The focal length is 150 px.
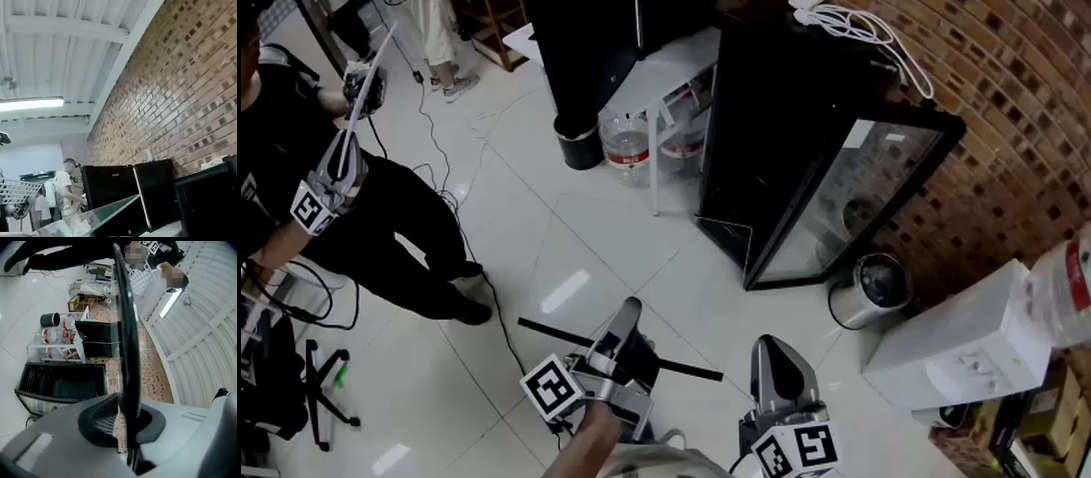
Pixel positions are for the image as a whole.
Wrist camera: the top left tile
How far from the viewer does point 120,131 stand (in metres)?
2.085

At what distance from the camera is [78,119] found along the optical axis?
3.560 meters

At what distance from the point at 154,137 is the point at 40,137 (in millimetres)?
2704

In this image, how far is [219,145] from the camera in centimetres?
85.5

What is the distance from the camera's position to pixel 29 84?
93.82 inches

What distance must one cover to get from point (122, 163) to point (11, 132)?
8.190 ft

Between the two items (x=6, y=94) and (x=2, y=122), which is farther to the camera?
(x=2, y=122)

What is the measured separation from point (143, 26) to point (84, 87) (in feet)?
5.170

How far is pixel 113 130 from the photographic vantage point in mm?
2248

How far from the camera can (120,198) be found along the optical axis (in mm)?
801

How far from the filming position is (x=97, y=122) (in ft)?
9.470

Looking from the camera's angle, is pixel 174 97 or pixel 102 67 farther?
pixel 102 67

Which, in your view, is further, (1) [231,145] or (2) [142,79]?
(2) [142,79]

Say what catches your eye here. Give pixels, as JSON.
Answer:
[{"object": "wire rack", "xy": [8, 194]}]

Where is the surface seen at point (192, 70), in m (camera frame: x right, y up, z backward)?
(0.522, 0.366, -1.078)

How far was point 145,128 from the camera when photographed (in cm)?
157.1

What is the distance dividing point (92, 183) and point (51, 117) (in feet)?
9.787

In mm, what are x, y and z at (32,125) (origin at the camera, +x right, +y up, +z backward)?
(-1861, -72, -3127)
